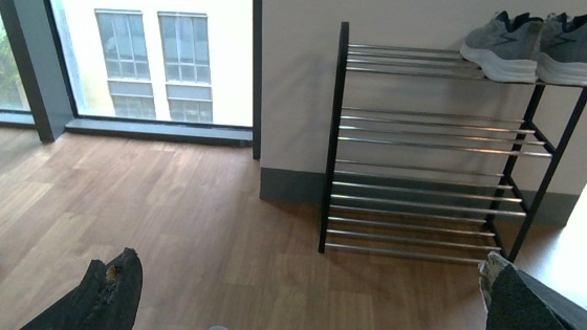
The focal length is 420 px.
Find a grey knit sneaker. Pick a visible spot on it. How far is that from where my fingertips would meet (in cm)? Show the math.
Where the fingertips would meet: pixel (306, 264), depth ≈ 10.2 cm
Grey knit sneaker: pixel (502, 47), depth ≈ 73.0 cm
Ahead = object depth − fingertip depth = 73.0 − 10.2 = 62.8 cm
Right of the fingertips ≈ 40.2 cm
Down from the fingertips ≈ -24.8 cm
Total distance = √(ahead² + right² + down²) = √(62.8² + 40.2² + (-24.8)²) = 78.6 cm
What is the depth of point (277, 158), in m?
1.167
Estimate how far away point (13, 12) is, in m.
1.388
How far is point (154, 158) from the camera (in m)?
1.461
